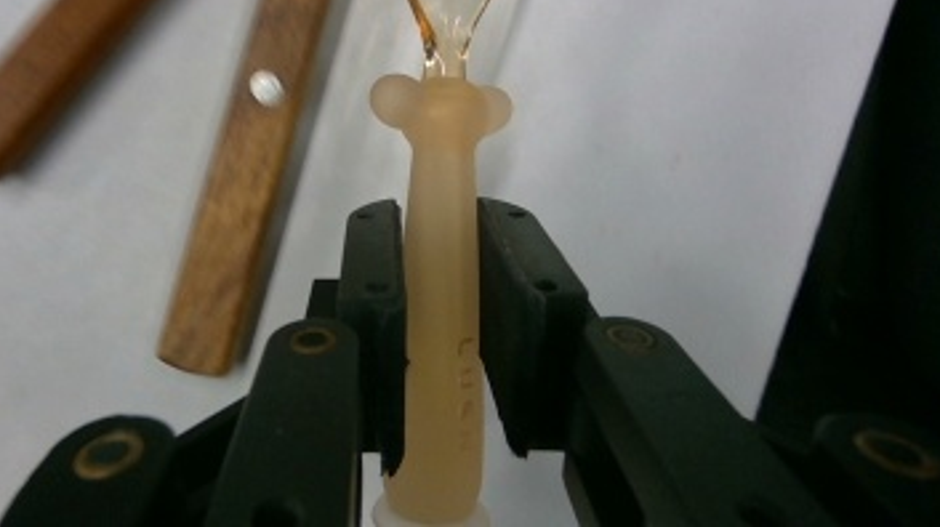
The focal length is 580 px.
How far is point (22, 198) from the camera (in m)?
0.128
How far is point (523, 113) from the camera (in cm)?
12.7
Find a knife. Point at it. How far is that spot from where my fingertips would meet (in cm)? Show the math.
Where the fingertips would meet: at (437, 246), depth ≈ 11.4 cm
Knife: at (225, 262), depth ≈ 11.9 cm
Ahead = object depth − fingertip depth = 11.9 − 11.4 = 0.5 cm
Right of the fingertips ≈ -4.3 cm
Down from the fingertips ≈ 0.4 cm
Straight-line distance = √(ahead² + right² + down²) = √(0.5² + (-4.3)² + 0.4²) = 4.3 cm
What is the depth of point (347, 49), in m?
0.127
